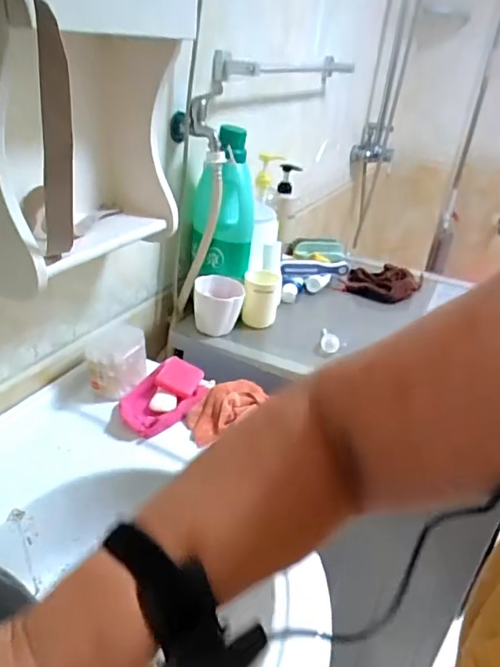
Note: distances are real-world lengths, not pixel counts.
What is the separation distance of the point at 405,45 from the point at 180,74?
4.042 ft

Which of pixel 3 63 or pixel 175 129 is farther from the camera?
pixel 175 129

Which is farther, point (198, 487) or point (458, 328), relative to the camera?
point (198, 487)

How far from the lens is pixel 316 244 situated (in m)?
1.231

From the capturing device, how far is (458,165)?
7.364 feet

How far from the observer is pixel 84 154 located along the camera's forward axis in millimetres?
679

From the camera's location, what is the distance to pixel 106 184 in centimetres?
73.2

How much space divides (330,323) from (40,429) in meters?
0.606

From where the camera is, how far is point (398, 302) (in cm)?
112.2

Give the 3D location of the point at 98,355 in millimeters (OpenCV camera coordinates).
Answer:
(-223, 33, 764)

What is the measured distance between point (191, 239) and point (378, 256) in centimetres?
137.0

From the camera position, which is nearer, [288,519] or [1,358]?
[288,519]

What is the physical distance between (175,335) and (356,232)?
1.218 metres

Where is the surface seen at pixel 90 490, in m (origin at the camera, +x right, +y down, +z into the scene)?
(-0.202, 0.198, 0.659)

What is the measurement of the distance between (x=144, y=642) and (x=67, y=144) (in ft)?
1.360

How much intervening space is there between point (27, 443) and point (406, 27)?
1.650 metres

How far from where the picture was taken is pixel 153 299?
970 mm

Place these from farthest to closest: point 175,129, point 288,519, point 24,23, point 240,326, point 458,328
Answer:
point 240,326 → point 175,129 → point 24,23 → point 288,519 → point 458,328

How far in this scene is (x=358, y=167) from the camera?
1.712 m

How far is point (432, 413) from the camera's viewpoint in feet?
0.854

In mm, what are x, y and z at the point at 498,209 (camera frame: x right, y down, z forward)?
(1178, -586, 2469)

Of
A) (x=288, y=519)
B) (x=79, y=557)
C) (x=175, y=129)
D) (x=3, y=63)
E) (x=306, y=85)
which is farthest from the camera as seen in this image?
(x=306, y=85)

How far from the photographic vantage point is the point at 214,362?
2.884ft
